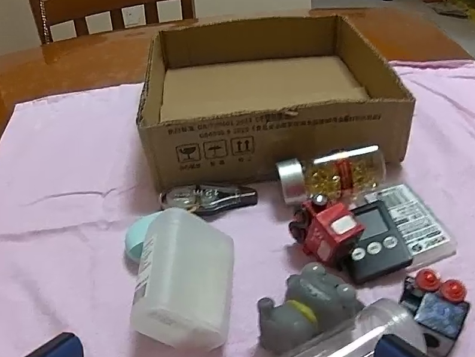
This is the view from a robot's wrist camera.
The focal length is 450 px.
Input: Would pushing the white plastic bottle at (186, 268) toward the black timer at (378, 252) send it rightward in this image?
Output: yes
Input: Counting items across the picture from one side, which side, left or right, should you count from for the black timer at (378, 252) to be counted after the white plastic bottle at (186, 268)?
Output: left
